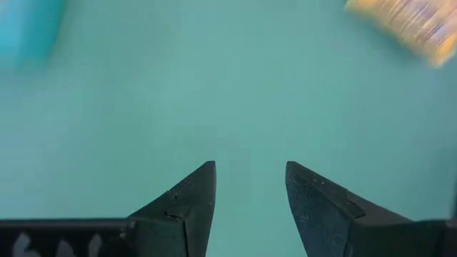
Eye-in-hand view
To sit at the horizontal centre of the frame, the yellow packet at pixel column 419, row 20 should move left.
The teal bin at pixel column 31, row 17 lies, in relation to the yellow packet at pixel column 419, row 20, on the left side of it in the image.
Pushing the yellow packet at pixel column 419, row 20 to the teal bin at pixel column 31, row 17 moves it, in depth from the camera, closer
